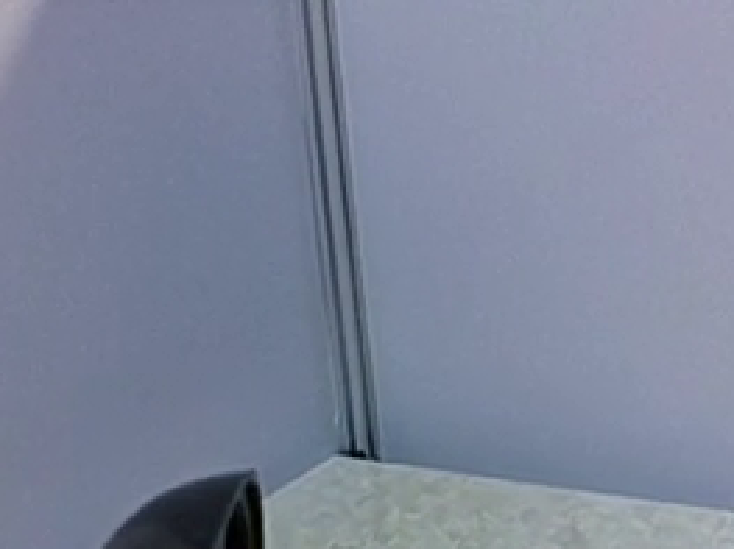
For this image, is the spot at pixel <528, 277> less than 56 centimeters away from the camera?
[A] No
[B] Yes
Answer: A
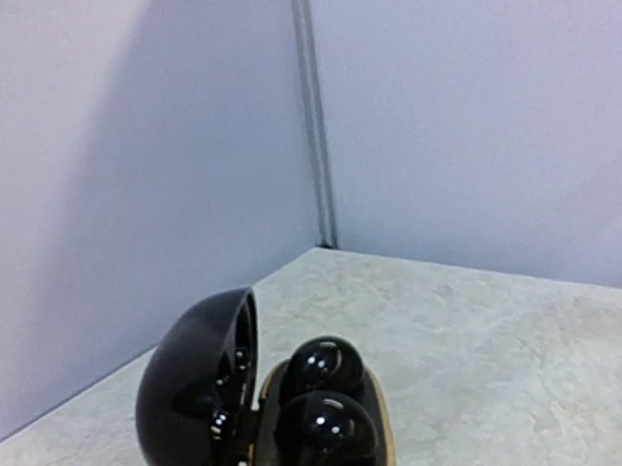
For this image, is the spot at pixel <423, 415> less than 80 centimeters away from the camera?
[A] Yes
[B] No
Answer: A
